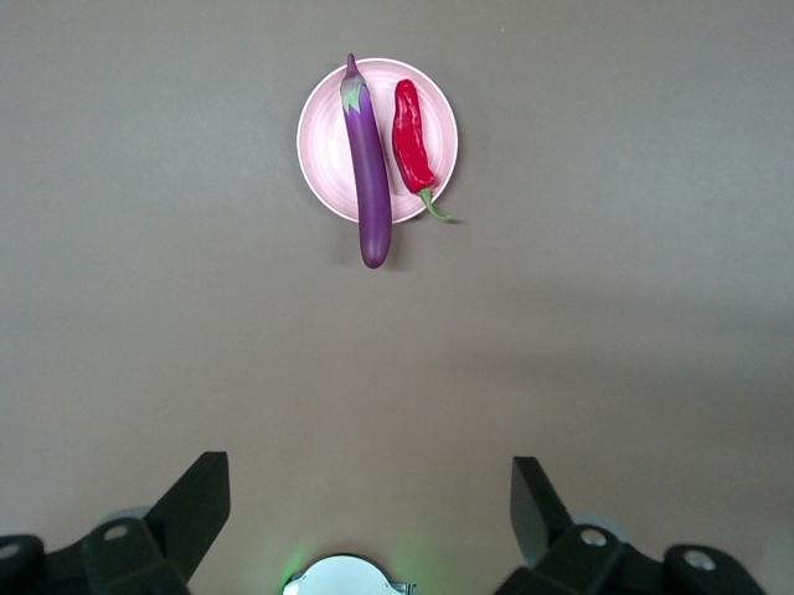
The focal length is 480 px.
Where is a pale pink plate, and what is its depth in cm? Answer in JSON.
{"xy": [326, 150], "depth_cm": 61.4}
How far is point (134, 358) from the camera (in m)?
0.68
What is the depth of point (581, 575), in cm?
9.2
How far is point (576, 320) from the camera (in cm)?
65.0
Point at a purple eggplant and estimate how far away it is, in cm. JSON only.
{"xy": [369, 167], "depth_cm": 56.6}
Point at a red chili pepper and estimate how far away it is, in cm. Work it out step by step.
Location: (412, 134)
Edges: (396, 85), (425, 205)
Size in pixels = √((425 − 396)² + (205 − 85)²) = 123 px
True size ≈ 14.7 cm
Distance from the camera = focal length × true size / size in pixels = 480 × 14.7 / 123 = 57.4 cm
